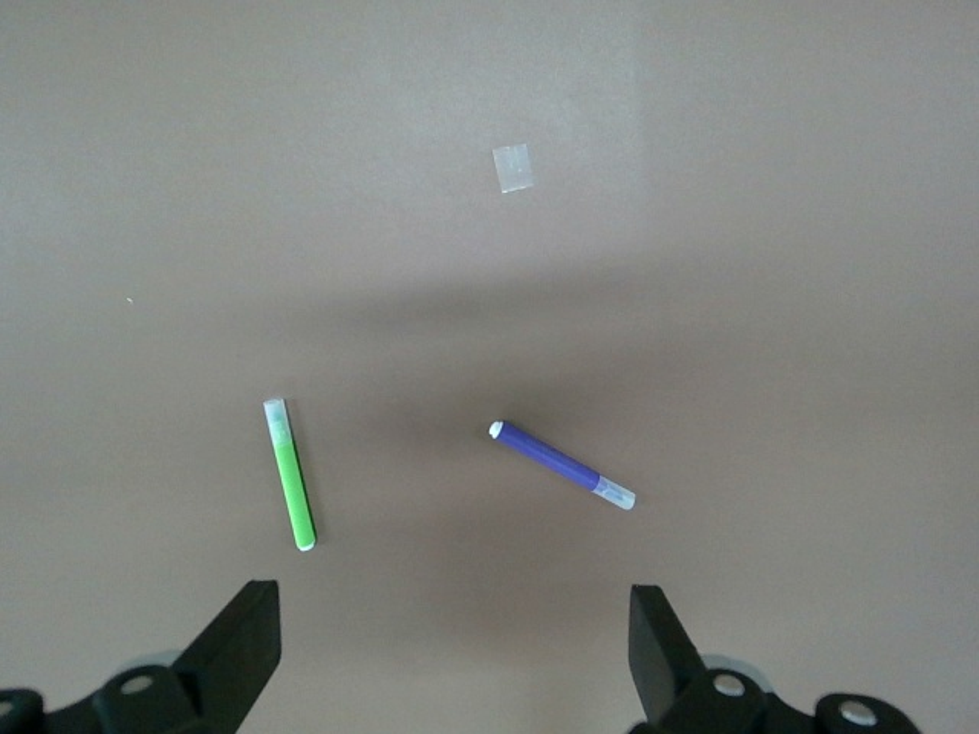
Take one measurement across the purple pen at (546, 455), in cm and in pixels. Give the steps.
True span ≈ 13.7 cm
Edges: (490, 425), (634, 503)
Span in pixels = √((634 - 490)² + (503 - 425)²) = 164 px
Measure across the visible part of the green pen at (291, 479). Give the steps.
True span ≈ 13.1 cm
Edges: (273, 400), (308, 549)
Span in pixels = √((308 - 273)² + (549 - 400)²) = 153 px
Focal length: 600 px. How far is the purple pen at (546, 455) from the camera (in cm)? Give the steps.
Depth = focal length · true span / span in pixels = 600 · 13.7 / 164 = 50.1 cm
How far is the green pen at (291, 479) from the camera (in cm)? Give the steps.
Depth = focal length · true span / span in pixels = 600 · 13.1 / 153 = 51.4 cm
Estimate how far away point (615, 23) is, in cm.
39.3
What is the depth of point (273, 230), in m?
0.433
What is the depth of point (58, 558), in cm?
51.2
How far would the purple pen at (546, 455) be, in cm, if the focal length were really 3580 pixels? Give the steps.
Depth = focal length · true span / span in pixels = 3580 · 13.7 / 164 = 299.1 cm
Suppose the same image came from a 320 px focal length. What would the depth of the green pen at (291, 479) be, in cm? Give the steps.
Depth = focal length · true span / span in pixels = 320 · 13.1 / 153 = 27.4 cm
